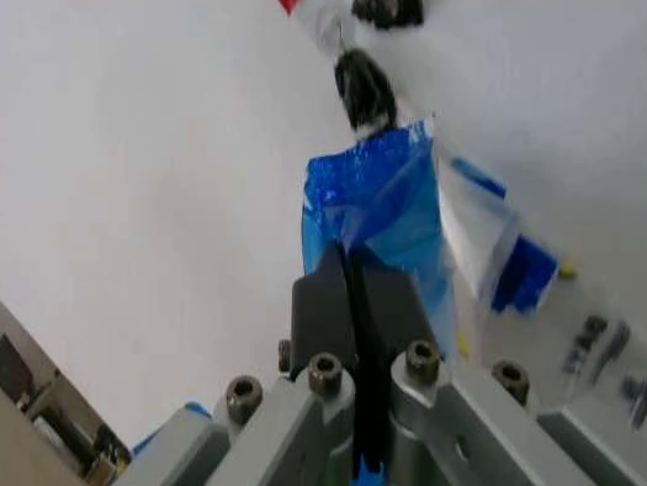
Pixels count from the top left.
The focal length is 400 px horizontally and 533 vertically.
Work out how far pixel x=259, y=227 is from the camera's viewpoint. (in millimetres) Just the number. 505
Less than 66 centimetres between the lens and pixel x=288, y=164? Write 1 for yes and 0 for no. 1
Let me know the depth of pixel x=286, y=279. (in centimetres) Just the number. 52.5
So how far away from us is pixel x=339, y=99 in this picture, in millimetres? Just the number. 414
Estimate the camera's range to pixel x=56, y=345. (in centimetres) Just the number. 76.6
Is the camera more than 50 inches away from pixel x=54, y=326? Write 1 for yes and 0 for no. 0
